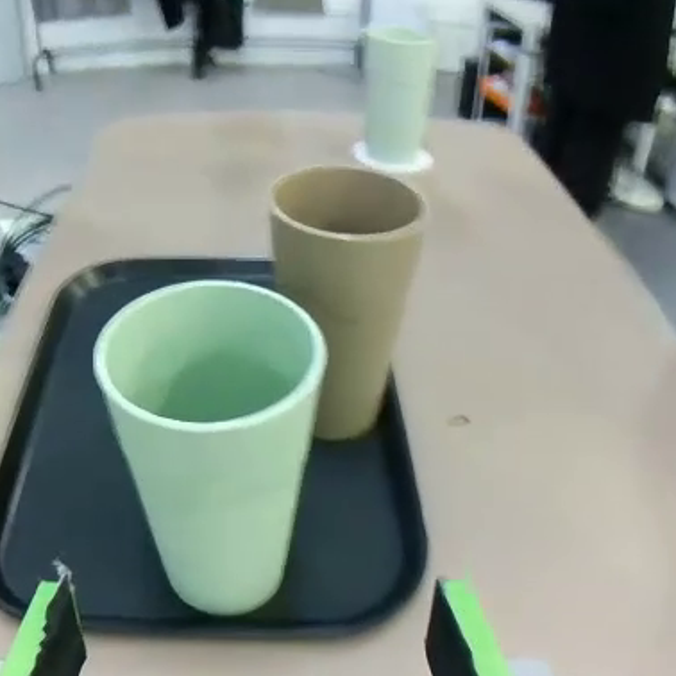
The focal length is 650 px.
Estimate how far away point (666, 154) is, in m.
2.736
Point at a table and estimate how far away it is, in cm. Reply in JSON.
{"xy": [558, 446], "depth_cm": 42.0}
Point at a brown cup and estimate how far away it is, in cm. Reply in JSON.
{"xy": [351, 287], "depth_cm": 32.4}
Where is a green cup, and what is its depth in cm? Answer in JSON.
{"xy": [206, 439], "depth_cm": 21.8}
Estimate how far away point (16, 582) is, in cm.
35.1
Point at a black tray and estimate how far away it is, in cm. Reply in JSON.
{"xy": [31, 501], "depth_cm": 39.3}
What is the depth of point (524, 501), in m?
0.388
